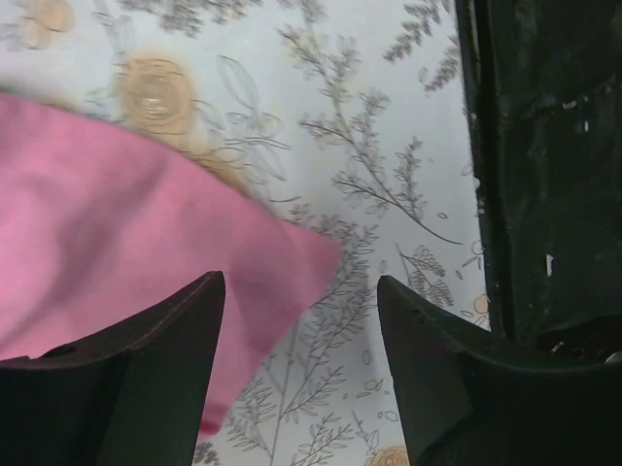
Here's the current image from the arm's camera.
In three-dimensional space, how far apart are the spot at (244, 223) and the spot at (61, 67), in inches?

3.3 in

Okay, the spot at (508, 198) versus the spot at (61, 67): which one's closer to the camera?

The spot at (61, 67)

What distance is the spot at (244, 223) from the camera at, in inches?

5.9 in

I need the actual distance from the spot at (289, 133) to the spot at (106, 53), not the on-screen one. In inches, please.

2.8 in

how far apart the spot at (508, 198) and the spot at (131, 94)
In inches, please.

6.2 in

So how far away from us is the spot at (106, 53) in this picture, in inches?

5.2 in

